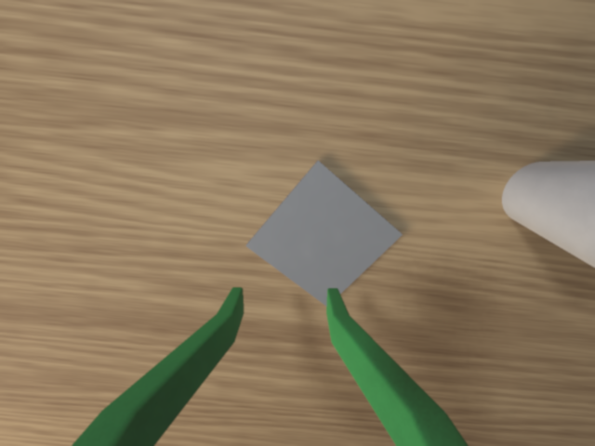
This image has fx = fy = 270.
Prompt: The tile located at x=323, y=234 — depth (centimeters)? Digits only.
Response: 21.8

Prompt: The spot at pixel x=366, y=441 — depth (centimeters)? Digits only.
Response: 30.3

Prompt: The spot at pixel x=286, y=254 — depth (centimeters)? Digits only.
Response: 22.4

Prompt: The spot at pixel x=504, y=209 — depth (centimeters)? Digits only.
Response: 21.4

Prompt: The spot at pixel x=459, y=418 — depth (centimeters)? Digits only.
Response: 28.8

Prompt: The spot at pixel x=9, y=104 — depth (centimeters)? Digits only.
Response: 19.6

